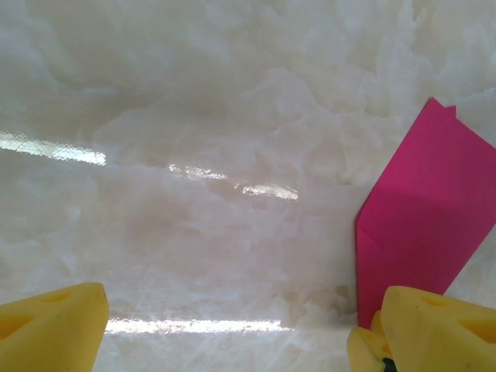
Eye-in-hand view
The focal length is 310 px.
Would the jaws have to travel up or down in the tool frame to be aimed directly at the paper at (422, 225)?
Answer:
Down.
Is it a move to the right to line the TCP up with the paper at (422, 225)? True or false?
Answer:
True.
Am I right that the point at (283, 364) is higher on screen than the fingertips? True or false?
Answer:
False.
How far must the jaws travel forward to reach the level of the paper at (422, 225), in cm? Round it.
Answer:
Approx. 11 centimeters.
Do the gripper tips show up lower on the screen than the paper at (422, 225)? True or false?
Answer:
True.
